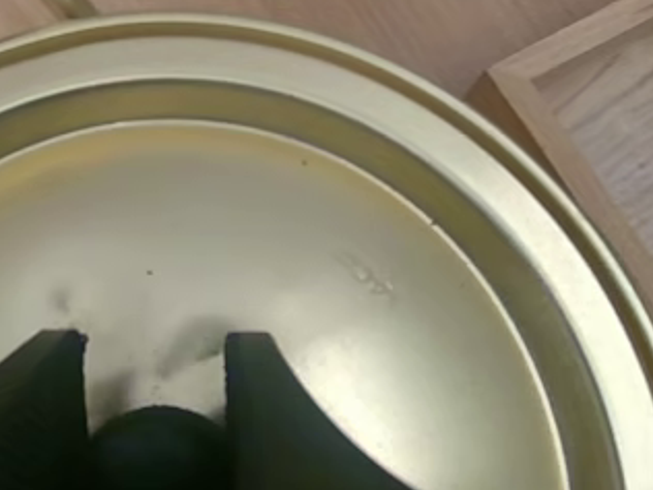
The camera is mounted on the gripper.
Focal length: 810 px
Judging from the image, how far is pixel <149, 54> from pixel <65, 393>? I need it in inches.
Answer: About 2.5 inches apart.
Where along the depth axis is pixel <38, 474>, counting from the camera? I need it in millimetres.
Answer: I'd say 101 millimetres.
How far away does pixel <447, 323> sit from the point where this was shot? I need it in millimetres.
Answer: 145 millimetres or so.
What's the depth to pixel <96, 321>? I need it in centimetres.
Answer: The depth is 13.5 centimetres.
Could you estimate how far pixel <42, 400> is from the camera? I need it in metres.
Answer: I'd say 0.103 metres.
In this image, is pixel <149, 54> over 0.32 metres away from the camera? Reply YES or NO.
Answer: NO
